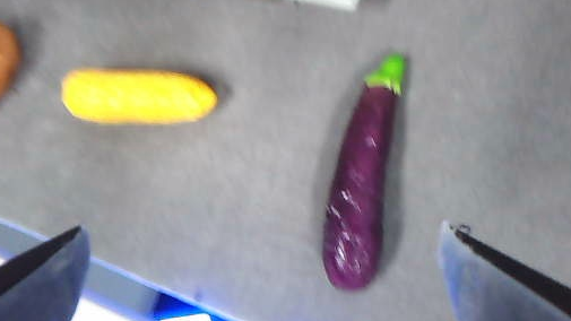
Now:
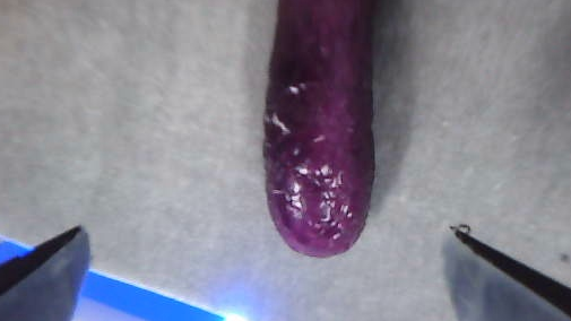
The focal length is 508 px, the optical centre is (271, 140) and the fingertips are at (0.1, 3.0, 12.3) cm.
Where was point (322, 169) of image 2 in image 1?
[356, 238]
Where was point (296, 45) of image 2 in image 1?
[347, 174]
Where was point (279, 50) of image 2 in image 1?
[336, 177]
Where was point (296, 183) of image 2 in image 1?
[342, 244]
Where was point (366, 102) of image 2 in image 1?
[380, 208]
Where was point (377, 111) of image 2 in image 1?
[385, 215]
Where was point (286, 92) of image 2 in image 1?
[339, 194]
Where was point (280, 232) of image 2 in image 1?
[328, 274]
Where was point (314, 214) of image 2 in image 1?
[350, 262]
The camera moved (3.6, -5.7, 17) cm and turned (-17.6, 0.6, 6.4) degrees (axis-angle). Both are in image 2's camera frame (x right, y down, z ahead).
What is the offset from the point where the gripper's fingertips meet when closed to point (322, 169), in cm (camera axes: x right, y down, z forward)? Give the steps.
Same point in image 1: (356, 238)
Lens distortion: small
Without the rotation = (356, 238) rotated by (17.6, -0.6, -6.4) degrees = (351, 71)
Parallax in y = 71 - 169 = -98 px
Pixels from centre = 71 - 140 = -69 px
Depth = (focal length × move down - pixels from centre × move ahead) / parallax = (508 × (-5.7) - (-69) × 17) / (-98) = (-2895.6 - (-1173)) / (-98) = -1722.6 / (-98) = 17.6 cm
Right of the camera = (x - centre x) × depth / focal length = (322 - 271) × 17.6 / 508 = 1.8 cm
Down from the camera = (y - centre y) × depth / focal length = (169 - 140) × 17.6 / 508 = 1.0 cm
From the fingertips = (right, down, depth) - fingertips = (1.8, 1.0, 17.6) - (0.1, 3.0, 12.3) = (1.7, -2.0, 5.3) cm
Is that point where the fingertips would close? no
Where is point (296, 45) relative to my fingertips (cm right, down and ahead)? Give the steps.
Same point in image 1: (347, 174)
Lens distortion: small
Without the rotation = (347, 174) rotated by (17.6, -0.6, -6.4) degrees = (338, 7)
Parallax in x = 338 - 296 = 42 px
Pixels from centre = 338 - 271 = 67 px
Depth = (focal length × move right - pixels from centre × move ahead) / parallax = (508 × 3.6 - 67 × 17) / 42 = (1828.8 - 1139) / 42 = 689.8 / 42 = 16.4 cm
Right of the camera = (x - centre x) × depth / focal length = (296 - 271) × 16.4 / 508 = 0.8 cm
Down from the camera = (y - centre y) × depth / focal length = (45 - 140) × 16.4 / 508 = -3.1 cm
From the fingertips = (right, down, depth) - fingertips = (0.8, -3.1, 16.4) - (0.1, 3.0, 12.3) = (0.7, -6.1, 4.1) cm
Is that point where the fingertips would close? no
